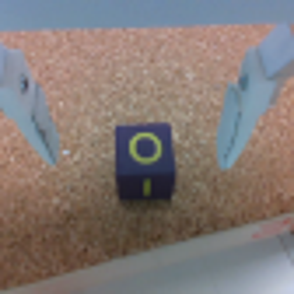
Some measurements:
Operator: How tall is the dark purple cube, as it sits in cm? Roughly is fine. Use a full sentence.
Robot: The dark purple cube stands 3 centimeters high.
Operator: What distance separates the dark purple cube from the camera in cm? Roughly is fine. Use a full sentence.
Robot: The estimated depth of the dark purple cube from the camera is 21 centimeters.
